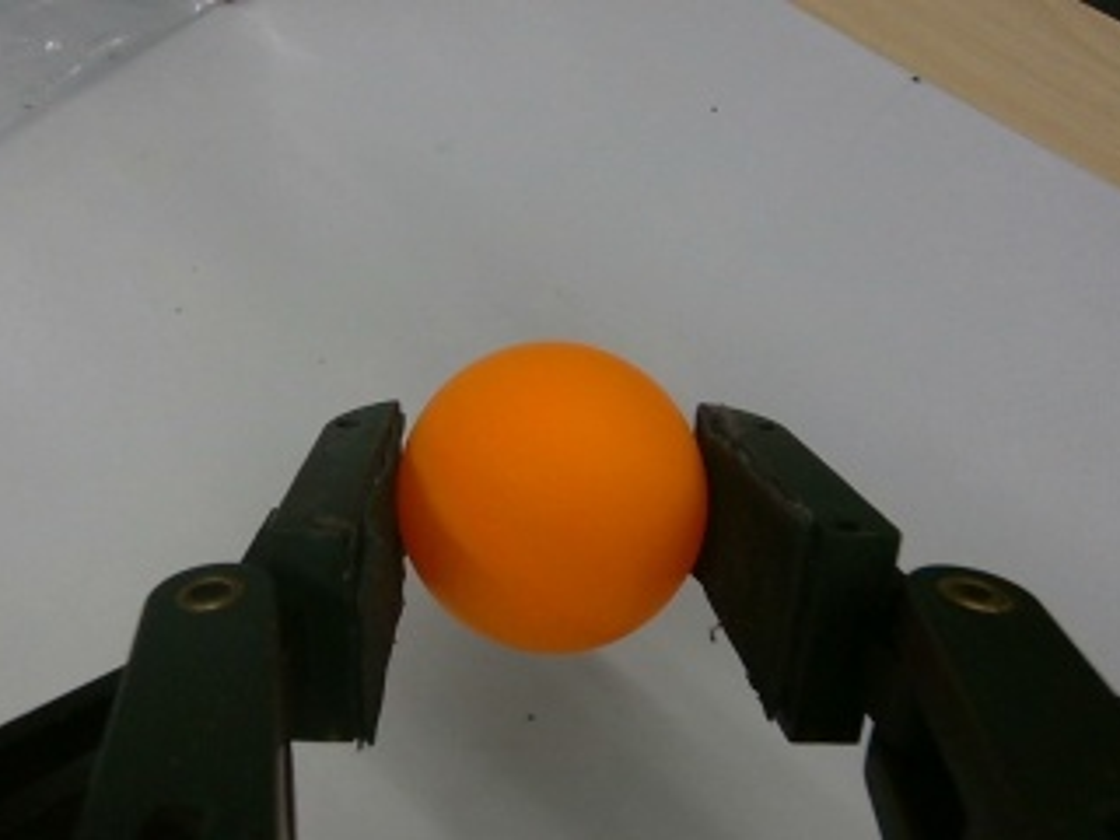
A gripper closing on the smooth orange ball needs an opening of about 0.035 m.
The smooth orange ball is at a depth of 0.079 m.
